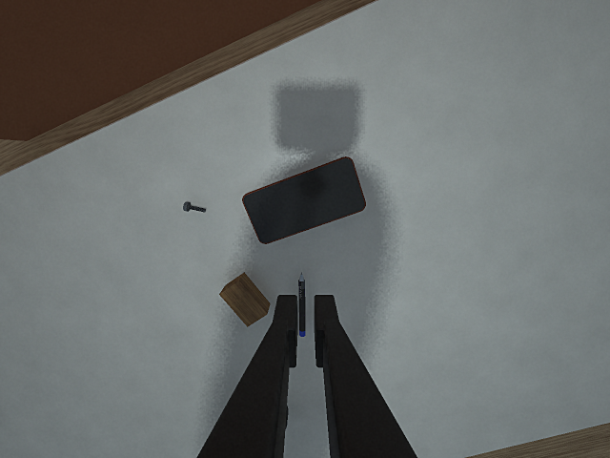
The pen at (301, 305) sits 35.2 cm from the camera.
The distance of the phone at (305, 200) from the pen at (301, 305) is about 14.5 cm.
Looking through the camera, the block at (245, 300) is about 33.2 cm away.
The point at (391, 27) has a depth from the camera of 27.4 cm.
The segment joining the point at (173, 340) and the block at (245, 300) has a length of 14.8 cm.
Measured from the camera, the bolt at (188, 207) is 32.2 cm away.
